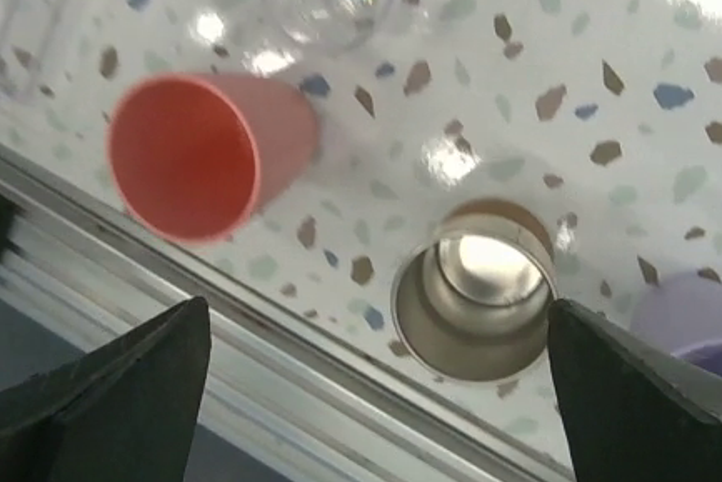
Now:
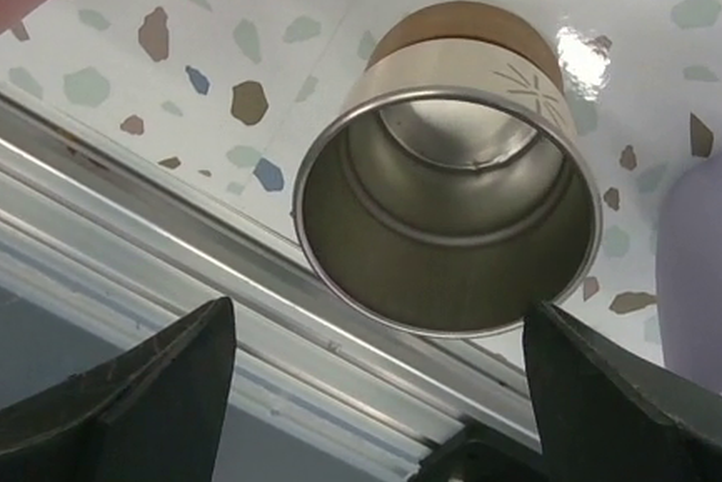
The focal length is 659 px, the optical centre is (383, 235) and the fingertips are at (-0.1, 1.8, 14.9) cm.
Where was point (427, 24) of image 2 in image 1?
[466, 208]
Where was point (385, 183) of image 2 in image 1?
[445, 307]
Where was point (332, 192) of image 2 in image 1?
[412, 301]
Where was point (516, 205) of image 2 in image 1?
[528, 320]
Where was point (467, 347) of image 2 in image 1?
[525, 458]
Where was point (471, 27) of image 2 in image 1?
[491, 209]
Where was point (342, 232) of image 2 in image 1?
[418, 329]
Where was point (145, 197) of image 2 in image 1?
[291, 343]
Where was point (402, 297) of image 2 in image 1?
[457, 369]
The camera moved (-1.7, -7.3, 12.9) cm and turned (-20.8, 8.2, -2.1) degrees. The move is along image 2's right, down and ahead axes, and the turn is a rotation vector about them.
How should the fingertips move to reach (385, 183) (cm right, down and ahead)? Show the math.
Match in image 1: (445, 307)
Lens distortion: small
With the camera's turn undone = (445, 307) rotated by (20.8, -8.2, 2.1) degrees = (352, 64)
Shift in y = 64 - 183 = -119 px
Pixels from centre = 64 - 235 = -171 px
Depth = (focal length * move down - pixels from centre * move ahead) / shift = (659 * (-7.3) - (-171) * 12.9) / (-119) = (-4810.7 - (-2205.9)) / (-119) = -2604.8 / (-119) = 21.9 cm
Right of the camera = (x - centre x) * depth / focal length = (385 - 383) * 21.9 / 659 = 0.1 cm
Down from the camera = (y - centre y) * depth / focal length = (183 - 235) * 21.9 / 659 = -1.7 cm
From the fingertips = (right, down, depth) - fingertips = (0.1, -1.7, 21.9) - (-0.1, 1.8, 14.9) = (0.2, -3.5, 7.0) cm
If I closed now, would that point be between the fingertips? no
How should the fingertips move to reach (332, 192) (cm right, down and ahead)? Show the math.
Match in image 1: (412, 301)
Lens distortion: small
With the camera's turn undone = (412, 301) rotated by (20.8, -8.2, 2.1) degrees = (318, 56)
Shift in y = 56 - 192 = -136 px
Pixels from centre = 56 - 235 = -179 px
Depth = (focal length * move down - pixels from centre * move ahead) / shift = (659 * (-7.3) - (-179) * 12.9) / (-136) = (-4810.7 - (-2309.1)) / (-136) = -2501.6 / (-136) = 18.4 cm
Right of the camera = (x - centre x) * depth / focal length = (332 - 383) * 18.4 / 659 = -1.4 cm
Down from the camera = (y - centre y) * depth / focal length = (192 - 235) * 18.4 / 659 = -1.2 cm
From the fingertips = (right, down, depth) - fingertips = (-1.4, -1.2, 18.4) - (-0.1, 1.8, 14.9) = (-1.3, -3.0, 3.5) cm
If I closed now, would that point be between the fingertips? no
